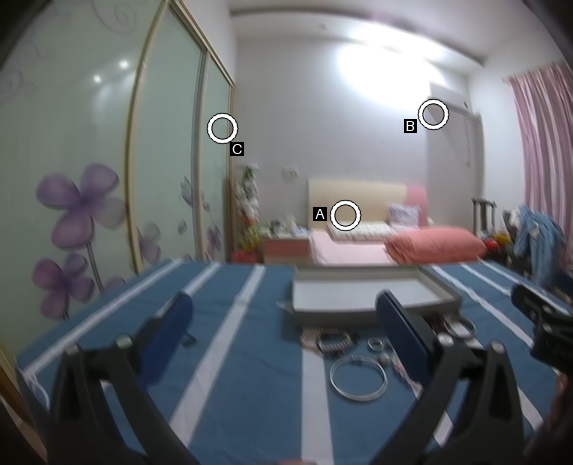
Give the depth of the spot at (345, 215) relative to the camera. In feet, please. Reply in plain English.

The spot at (345, 215) lies at roughly 7.6ft from the camera.

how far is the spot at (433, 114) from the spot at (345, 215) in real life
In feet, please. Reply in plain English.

The distance separating the spot at (345, 215) and the spot at (433, 114) is roughly 6.2ft.

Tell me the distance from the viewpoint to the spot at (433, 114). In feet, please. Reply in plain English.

The spot at (433, 114) is at a depth of 6.8ft.

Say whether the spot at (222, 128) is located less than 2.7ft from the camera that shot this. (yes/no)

no

